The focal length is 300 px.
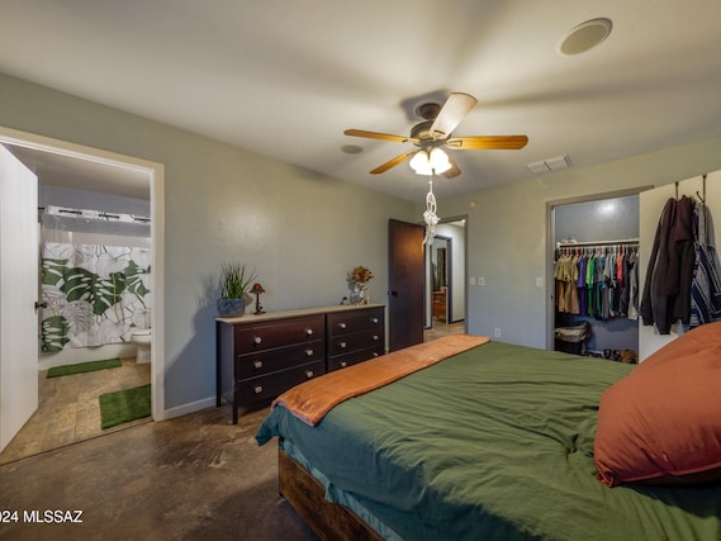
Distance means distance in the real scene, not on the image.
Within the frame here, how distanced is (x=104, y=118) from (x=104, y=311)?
295 centimetres

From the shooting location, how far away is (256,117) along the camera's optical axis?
2343 millimetres

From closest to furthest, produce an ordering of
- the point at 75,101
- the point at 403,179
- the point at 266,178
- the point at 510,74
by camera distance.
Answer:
the point at 510,74 → the point at 75,101 → the point at 266,178 → the point at 403,179

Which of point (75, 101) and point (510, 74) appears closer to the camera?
point (510, 74)

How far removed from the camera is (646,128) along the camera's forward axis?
7.43 ft

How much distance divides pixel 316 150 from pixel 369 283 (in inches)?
75.1

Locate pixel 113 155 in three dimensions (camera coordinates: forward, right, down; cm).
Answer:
(232, -182, -85)

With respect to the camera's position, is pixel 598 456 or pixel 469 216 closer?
pixel 598 456

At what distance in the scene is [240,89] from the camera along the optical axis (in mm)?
1999

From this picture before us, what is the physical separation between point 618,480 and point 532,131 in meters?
2.47

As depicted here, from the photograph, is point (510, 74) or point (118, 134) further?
point (118, 134)

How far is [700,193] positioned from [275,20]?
3.31m

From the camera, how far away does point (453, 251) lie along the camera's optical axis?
7069 millimetres

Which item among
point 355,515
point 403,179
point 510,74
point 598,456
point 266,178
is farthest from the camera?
point 403,179

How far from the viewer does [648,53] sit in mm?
1501

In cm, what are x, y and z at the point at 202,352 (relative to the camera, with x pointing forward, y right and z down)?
(274, -140, 73)

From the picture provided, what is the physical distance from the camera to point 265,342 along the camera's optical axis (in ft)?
8.57

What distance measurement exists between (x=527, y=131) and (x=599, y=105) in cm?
49

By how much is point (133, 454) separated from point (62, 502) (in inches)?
16.3

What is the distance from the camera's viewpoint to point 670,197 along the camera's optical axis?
2.43m

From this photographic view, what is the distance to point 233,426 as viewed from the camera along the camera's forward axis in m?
2.43

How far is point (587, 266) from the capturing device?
144 inches

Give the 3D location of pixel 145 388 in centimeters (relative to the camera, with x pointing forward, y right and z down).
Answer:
(322, -221, 122)
